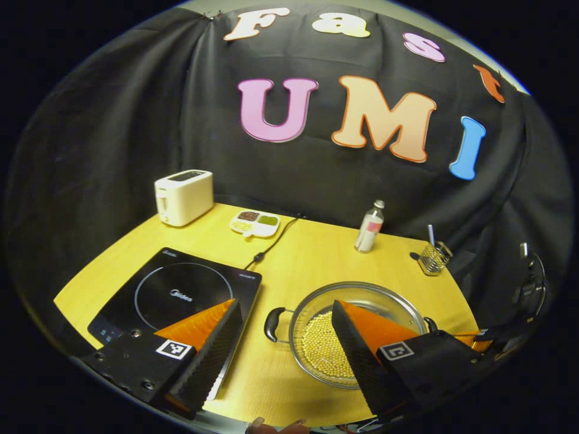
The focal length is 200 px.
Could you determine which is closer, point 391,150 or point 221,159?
point 391,150

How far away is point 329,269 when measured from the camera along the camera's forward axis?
49.5 centimetres

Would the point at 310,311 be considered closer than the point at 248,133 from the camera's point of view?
Yes

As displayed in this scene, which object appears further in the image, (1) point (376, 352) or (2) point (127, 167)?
(2) point (127, 167)

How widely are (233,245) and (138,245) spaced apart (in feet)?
1.025

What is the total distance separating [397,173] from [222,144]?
26.98 inches

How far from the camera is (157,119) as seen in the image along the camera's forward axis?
1.822ft

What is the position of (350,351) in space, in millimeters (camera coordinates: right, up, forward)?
(39, -96, 90)

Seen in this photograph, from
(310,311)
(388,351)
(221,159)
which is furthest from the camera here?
(221,159)

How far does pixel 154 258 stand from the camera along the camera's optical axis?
342 mm

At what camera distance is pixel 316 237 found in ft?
2.089

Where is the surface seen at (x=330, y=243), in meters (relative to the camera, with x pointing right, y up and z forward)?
(0.134, -0.098, 0.611)

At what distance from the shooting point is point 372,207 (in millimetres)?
690

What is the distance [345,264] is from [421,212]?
43.3 centimetres

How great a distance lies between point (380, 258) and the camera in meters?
0.553

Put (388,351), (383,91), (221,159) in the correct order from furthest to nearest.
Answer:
(221,159)
(383,91)
(388,351)

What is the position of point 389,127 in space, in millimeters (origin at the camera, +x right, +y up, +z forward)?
(337, 345, 522)

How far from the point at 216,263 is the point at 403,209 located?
2.226 ft

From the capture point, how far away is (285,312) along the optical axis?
1.148ft

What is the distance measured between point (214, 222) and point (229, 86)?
0.623 m

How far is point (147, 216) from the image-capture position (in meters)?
0.679

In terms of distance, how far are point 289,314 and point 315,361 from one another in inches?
5.32

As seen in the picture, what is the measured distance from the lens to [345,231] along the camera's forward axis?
2.301ft
